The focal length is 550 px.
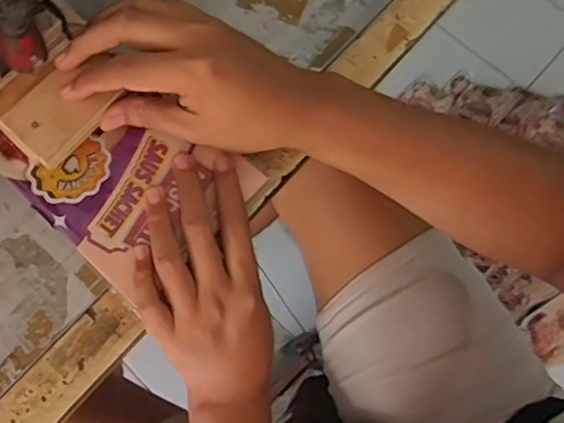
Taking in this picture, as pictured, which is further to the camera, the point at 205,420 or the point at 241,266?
the point at 205,420

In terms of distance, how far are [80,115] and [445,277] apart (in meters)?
0.401

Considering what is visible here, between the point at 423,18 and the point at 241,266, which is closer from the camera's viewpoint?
the point at 241,266

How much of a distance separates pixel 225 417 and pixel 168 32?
0.260 meters

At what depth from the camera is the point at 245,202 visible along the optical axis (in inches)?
14.74

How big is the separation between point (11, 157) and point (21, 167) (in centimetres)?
1.0

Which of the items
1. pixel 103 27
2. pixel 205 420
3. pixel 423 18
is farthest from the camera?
pixel 423 18

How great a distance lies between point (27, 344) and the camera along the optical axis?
0.320 metres

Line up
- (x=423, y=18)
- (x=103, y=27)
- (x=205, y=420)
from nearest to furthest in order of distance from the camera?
(x=103, y=27)
(x=205, y=420)
(x=423, y=18)

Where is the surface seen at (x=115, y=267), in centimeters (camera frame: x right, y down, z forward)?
(-10.7, 3.7, 34.2)

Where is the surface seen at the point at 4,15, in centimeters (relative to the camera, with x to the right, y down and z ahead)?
(-15.0, -10.6, 26.8)

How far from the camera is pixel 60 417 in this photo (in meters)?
0.320

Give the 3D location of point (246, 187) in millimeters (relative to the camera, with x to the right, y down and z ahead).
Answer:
(-25, -17, 375)

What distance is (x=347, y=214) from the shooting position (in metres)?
0.596

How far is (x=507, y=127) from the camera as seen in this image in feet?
4.839

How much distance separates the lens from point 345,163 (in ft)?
1.287

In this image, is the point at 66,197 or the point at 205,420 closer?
the point at 66,197

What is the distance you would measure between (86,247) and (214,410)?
14.5 cm

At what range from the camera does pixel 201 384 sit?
38.1 cm

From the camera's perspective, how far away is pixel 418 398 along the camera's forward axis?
1.858ft

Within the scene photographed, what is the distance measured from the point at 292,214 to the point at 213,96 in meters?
0.317

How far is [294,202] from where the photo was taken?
61.8cm

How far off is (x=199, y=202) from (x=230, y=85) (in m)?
0.079
